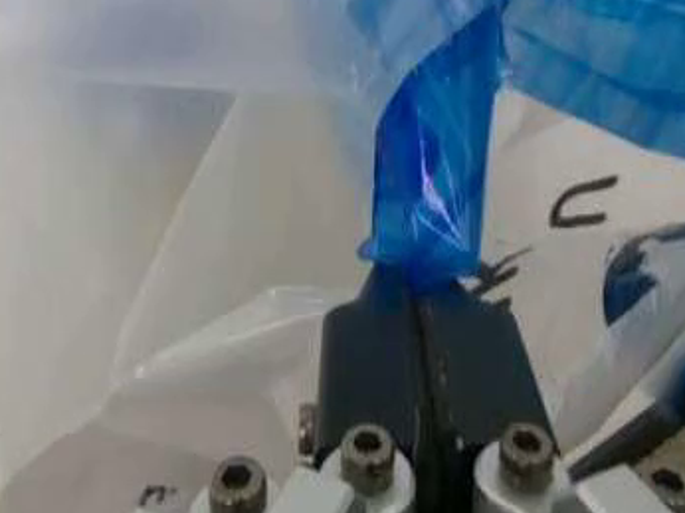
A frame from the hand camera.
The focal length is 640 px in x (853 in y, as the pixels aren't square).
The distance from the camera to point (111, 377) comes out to 30.6 centimeters.
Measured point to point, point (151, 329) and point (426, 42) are 21.1 centimeters apart.
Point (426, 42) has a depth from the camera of 12.9 centimeters.
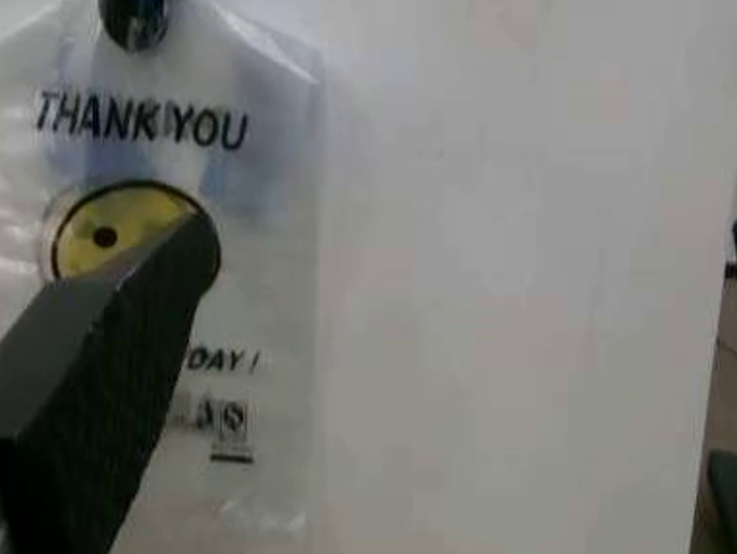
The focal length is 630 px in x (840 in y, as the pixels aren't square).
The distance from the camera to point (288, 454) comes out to 56.9 centimeters.
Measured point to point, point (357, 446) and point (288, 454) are 6.2 centimeters apart.
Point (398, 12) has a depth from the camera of 50.9 centimeters.
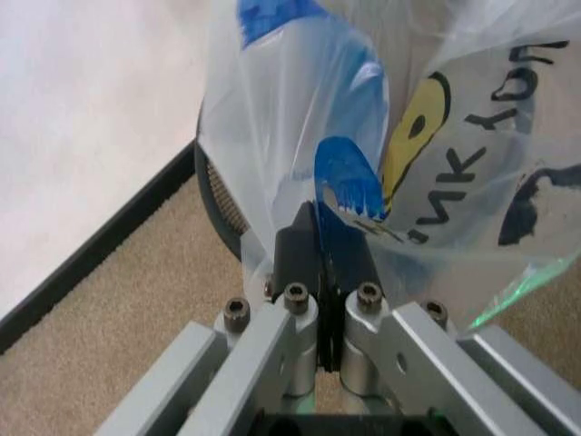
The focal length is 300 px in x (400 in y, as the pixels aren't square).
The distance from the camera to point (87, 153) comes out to 45.4 centimeters.
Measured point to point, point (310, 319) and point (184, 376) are 3.7 centimeters apart.
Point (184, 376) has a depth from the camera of 6.7 centimeters.
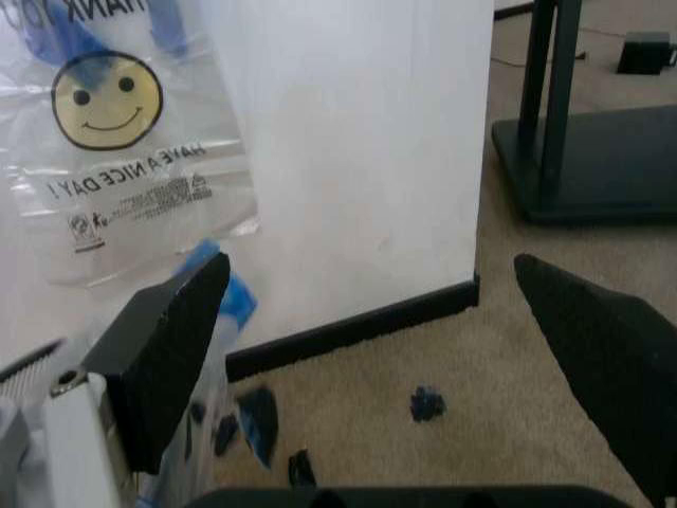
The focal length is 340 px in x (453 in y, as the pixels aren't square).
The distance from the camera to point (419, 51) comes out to 48.6 centimeters.
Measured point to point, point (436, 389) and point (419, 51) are 40.9 centimeters apart.
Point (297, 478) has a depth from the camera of 51.9 centimeters.
